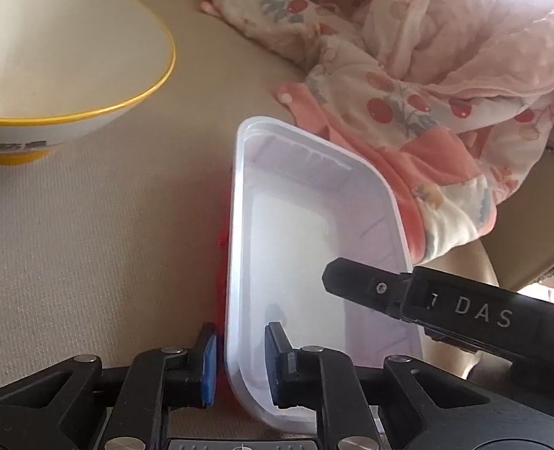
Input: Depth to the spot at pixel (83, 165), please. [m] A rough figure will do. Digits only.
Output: 0.19
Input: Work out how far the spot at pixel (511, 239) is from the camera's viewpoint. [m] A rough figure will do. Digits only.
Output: 0.37
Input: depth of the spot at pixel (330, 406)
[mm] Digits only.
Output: 72
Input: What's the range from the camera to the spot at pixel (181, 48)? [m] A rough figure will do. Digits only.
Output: 0.30
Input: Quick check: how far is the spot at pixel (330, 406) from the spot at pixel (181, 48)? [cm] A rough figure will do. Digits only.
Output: 31
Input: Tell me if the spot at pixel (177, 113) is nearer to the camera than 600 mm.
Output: Yes.
